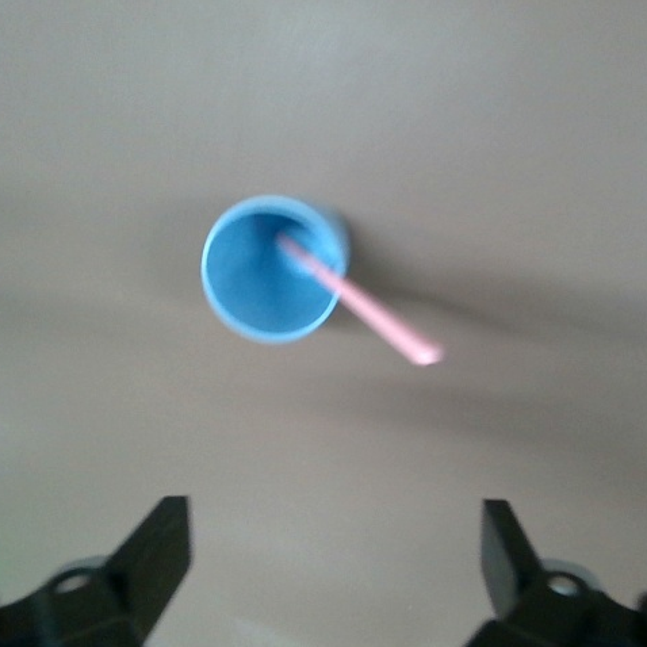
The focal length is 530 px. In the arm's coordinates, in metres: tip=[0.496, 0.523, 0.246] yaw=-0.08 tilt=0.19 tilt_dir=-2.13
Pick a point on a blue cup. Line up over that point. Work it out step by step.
Blue cup: pixel (271, 268)
Going straight down, the gripper lands at: (386, 311)
Offset right in the picture ≈ -0.083 m
Offset up in the picture ≈ 0.035 m
Picture right, in the arm's axes = (cos(yaw), sin(yaw)) = (cos(-0.08), sin(-0.08)) = (0.997, -0.080)
Picture up, in the arm's axes = (-sin(yaw), cos(yaw)) = (0.080, 0.997)
Move = offset right × picture right + offset up × picture up = -0.083 × (0.997, -0.080) + 0.035 × (0.080, 0.997) = (-0.080, 0.042) m
New position = tip + move = (0.496, 0.523) + (-0.080, 0.042) = (0.416, 0.565) m
Distance to move = √((-0.080)² + 0.042²) = 0.090 m
Lined up before the move (within 0.02 m)? 0.090 ≥ 0.02, so no
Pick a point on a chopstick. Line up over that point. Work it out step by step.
Chopstick: pixel (360, 302)
Going straight down, the gripper lands at: (386, 311)
Offset right in the picture ≈ -0.006 m
Offset up in the picture ≈ 0.038 m
Picture right, in the arm's axes = (cos(yaw), sin(yaw)) = (cos(-0.08), sin(-0.08)) = (0.997, -0.080)
Picture up, in the arm's axes = (-sin(yaw), cos(yaw)) = (0.080, 0.997)
Move = offset right × picture right + offset up × picture up = -0.006 × (0.997, -0.080) + 0.038 × (0.080, 0.997) = (-0.003, 0.038) m
New position = tip + move = (0.496, 0.523) + (-0.003, 0.038) = (0.493, 0.561) m
Distance to move = √((-0.003)² + 0.038²) = 0.038 m
Lined up before the move (within 0.02 m)? 0.038 ≥ 0.02, so no
